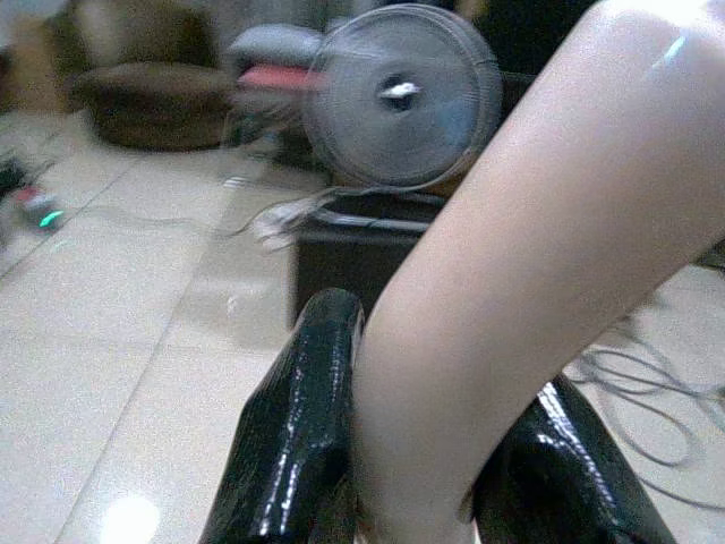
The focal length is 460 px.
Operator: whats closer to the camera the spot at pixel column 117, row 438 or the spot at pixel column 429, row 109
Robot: the spot at pixel column 117, row 438
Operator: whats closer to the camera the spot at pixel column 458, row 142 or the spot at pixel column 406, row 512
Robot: the spot at pixel column 406, row 512
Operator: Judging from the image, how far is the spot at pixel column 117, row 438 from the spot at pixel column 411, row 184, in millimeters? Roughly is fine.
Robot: about 800mm
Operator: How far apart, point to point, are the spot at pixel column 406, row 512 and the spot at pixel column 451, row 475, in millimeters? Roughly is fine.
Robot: about 9mm
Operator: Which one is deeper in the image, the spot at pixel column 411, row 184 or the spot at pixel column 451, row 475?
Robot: the spot at pixel column 411, row 184
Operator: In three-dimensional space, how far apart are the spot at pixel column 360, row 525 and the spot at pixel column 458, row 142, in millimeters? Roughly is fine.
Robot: about 1030mm
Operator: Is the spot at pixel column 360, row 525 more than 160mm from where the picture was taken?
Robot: no
